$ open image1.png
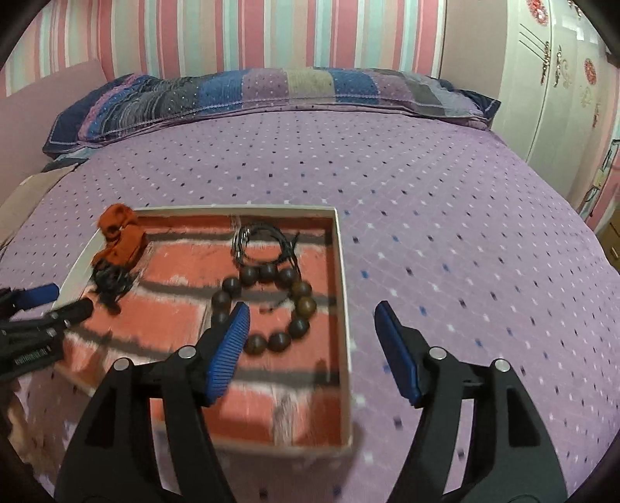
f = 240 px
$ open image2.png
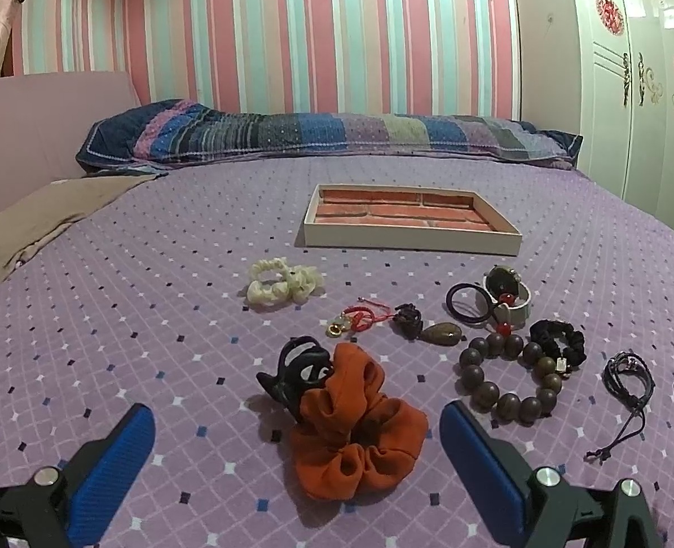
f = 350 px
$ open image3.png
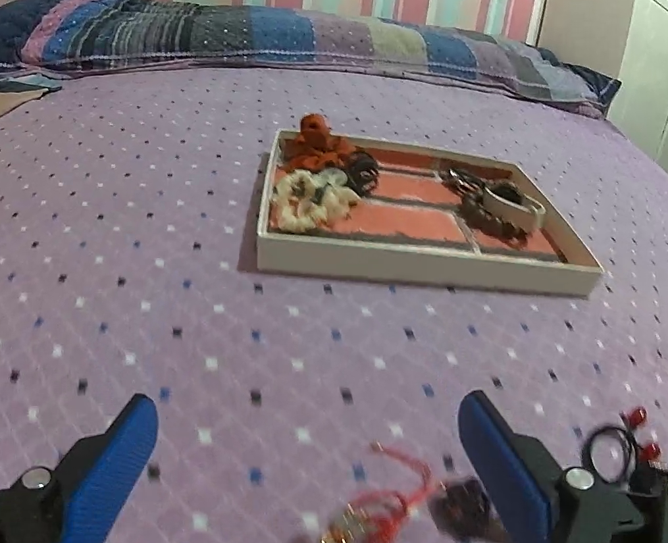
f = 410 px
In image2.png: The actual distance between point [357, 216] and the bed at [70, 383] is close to 504 millimetres.
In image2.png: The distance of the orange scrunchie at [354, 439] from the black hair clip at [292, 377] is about 55 millimetres.
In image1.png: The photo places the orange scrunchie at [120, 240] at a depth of 217 millimetres.
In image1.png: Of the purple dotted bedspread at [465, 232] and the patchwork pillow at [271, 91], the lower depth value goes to the purple dotted bedspread.
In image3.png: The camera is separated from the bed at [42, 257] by 284 millimetres.
